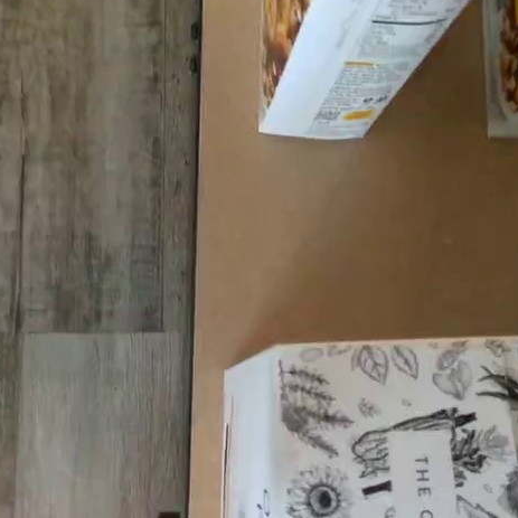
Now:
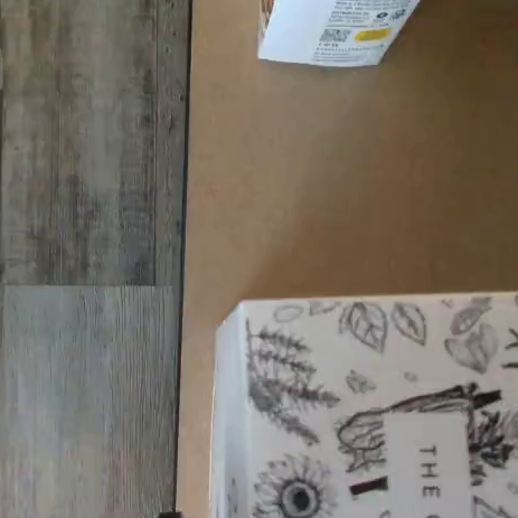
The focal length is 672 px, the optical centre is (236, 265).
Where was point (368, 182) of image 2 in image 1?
[357, 240]
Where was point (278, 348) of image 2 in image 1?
[303, 381]
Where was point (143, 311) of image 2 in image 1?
[152, 356]
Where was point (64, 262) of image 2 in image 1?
[79, 310]
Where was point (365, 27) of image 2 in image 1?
[353, 109]
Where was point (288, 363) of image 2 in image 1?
[312, 393]
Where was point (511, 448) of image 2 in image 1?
[485, 457]
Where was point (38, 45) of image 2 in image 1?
[57, 115]
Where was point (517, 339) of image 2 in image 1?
[487, 373]
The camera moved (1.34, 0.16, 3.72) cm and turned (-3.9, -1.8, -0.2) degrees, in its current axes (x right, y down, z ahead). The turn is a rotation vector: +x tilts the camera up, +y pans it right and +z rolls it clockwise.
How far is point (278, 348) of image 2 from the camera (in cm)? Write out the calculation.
Match in image 1: (303, 381)
Lens distortion: small
With the camera's turn undone = (303, 381) rotated by (3.9, 1.8, 0.2) degrees = (323, 335)
Disparity in x = 323 − 278 = 45 px
Pixels from centre = 323 − 236 = 87 px
Depth = (focal length × move right − pixels from centre × move ahead) ÷ disparity = (672 × 1.34 − 87 × 3.72) ÷ 45 = (900.48 − 323.64) ÷ 45 = 576.84 ÷ 45 = 12.8 cm
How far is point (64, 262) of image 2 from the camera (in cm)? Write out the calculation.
Match in image 1: (79, 310)
Lens distortion: small
With the camera's turn undone = (79, 310) rotated by (3.9, 1.8, 0.2) degrees = (101, 264)
Disparity in x = 101 − 64 = 37 px
Pixels from centre = 101 − 236 = -135 px
Depth = (focal length × move right − pixels from centre × move ahead) ÷ disparity = (672 × 1.34 − (-135) × 3.72) ÷ 37 = (900.48 − (-502.2)) ÷ 37 = 1402.68 ÷ 37 = 37.9 cm
